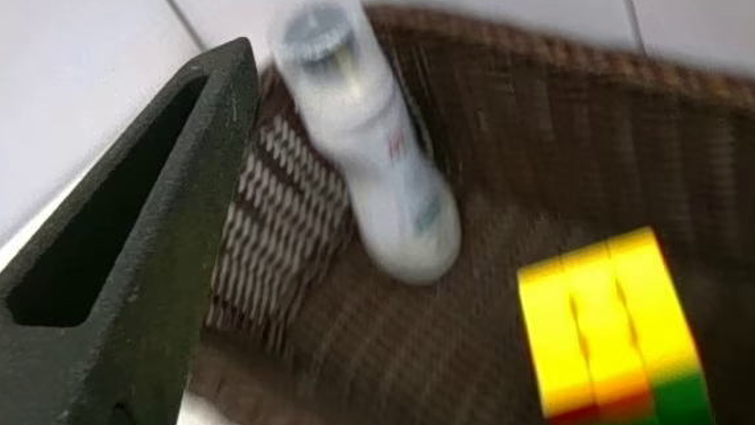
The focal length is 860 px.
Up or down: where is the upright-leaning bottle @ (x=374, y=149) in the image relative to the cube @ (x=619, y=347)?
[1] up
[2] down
1
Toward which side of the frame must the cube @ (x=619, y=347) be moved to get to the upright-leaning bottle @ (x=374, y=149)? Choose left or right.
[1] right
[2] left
2
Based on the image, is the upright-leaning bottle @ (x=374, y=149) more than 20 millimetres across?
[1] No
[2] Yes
2
